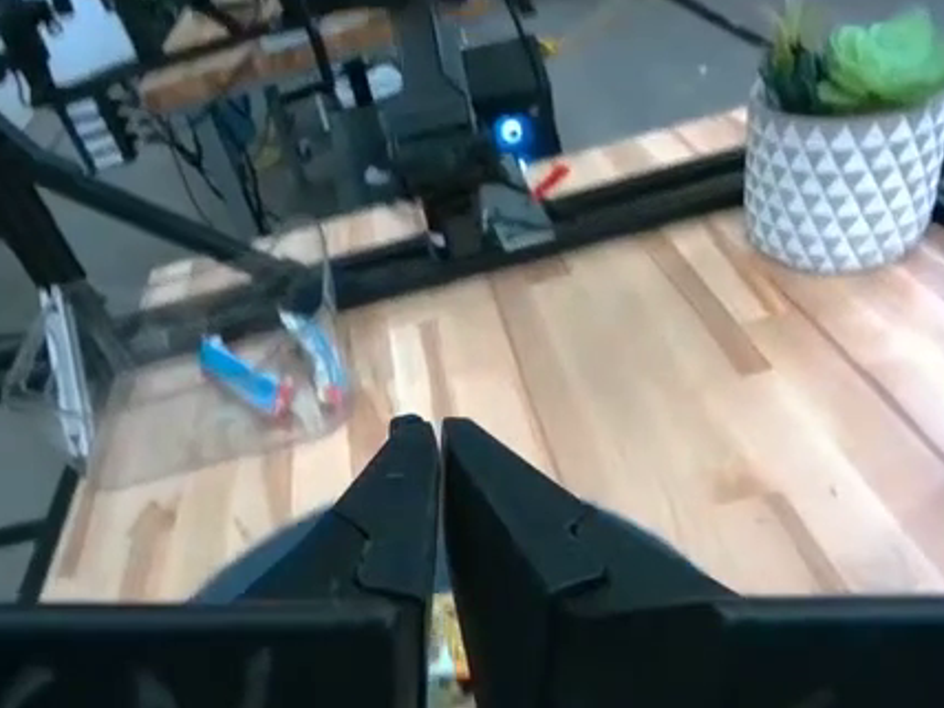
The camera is 38.3cm above the work surface.
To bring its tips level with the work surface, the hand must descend 30.1cm.
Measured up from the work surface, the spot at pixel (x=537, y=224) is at 2.4cm.
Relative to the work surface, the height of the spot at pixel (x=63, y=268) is 11.8cm.
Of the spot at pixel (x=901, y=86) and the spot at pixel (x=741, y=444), the spot at pixel (x=741, y=444) is lower.
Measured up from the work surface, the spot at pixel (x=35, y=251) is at 14.2cm.
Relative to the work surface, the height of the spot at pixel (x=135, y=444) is 1.8cm.
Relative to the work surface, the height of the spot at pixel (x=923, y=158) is 8.3cm.
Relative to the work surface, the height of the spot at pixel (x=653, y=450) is 0.0cm.
